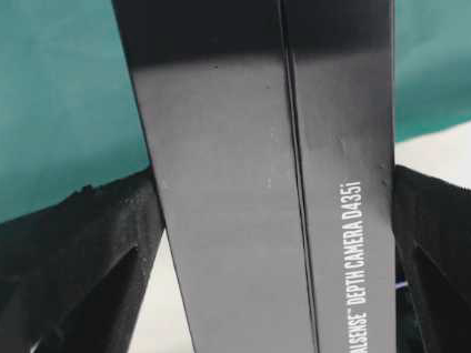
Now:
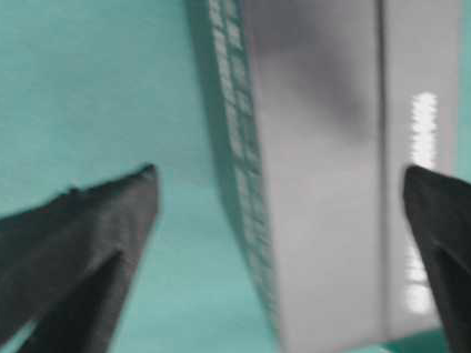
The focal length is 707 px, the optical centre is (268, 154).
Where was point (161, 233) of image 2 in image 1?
hidden
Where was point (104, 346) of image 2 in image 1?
on the gripper
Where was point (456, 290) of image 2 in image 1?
on the gripper
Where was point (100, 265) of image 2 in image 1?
on the gripper
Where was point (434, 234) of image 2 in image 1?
on the gripper
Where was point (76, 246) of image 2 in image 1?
on the gripper
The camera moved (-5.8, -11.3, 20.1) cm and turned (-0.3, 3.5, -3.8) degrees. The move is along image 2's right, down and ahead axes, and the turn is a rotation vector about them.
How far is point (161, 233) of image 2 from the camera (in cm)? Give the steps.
In image 1: hidden, so can't triangulate
Depth ≈ 28.6 cm
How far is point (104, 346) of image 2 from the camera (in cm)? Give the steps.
In image 1: it moves with the camera, so can't triangulate
Depth ≈ 14.0 cm
